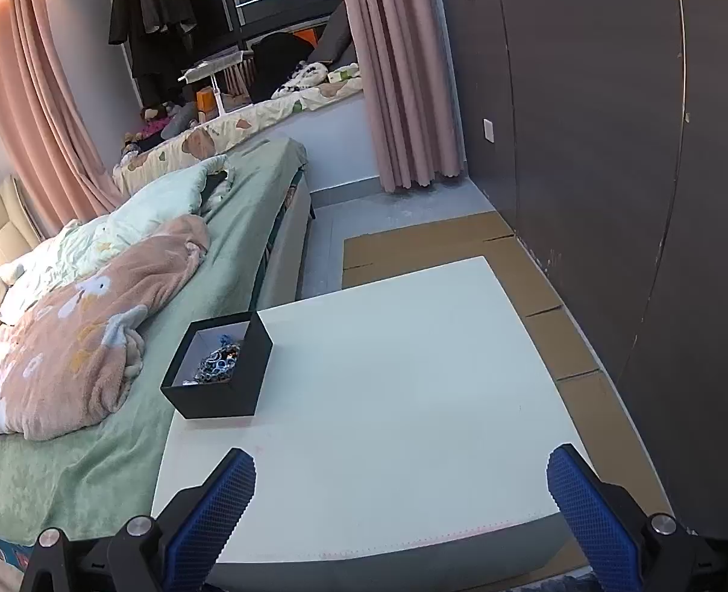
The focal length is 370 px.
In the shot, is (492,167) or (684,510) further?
(492,167)

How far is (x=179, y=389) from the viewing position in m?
0.38

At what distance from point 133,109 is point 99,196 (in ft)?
3.01

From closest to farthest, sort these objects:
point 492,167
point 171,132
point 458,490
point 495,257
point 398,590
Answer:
1. point 458,490
2. point 398,590
3. point 495,257
4. point 492,167
5. point 171,132

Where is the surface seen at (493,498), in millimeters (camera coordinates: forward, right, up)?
(254, 103, -163)

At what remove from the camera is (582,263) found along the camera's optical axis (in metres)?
0.85

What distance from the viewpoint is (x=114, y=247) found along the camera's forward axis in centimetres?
94.5

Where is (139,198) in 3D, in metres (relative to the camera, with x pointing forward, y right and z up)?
(1.062, -0.763, 0.349)

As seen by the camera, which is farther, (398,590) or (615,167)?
(615,167)

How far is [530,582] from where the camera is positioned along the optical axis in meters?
0.48

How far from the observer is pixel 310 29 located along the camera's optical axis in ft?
6.91

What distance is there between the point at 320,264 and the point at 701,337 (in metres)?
1.34

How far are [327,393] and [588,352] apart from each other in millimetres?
786

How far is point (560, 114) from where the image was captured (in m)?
0.77

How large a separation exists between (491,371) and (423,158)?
1583 millimetres

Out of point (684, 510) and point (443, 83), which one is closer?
point (684, 510)

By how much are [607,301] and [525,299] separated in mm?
328

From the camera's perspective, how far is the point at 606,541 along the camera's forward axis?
57 millimetres

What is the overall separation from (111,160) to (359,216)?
66.43 inches

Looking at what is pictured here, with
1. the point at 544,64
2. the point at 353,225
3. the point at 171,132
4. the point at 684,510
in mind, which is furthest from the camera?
the point at 171,132

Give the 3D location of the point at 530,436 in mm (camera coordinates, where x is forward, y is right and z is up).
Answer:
(289, 147, -123)

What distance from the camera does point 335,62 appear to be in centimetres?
172.9

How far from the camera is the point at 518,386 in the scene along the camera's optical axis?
33.4 cm
